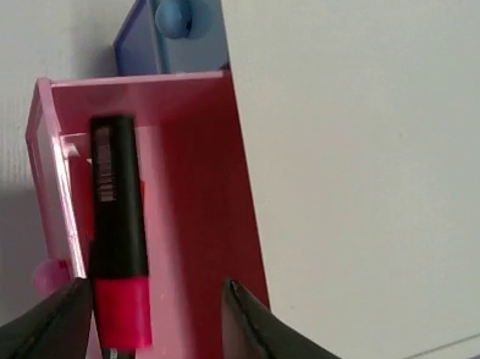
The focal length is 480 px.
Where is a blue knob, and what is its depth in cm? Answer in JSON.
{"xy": [175, 18], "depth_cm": 22.9}
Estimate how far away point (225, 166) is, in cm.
25.3
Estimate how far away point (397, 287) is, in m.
0.220
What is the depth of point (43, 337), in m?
0.097
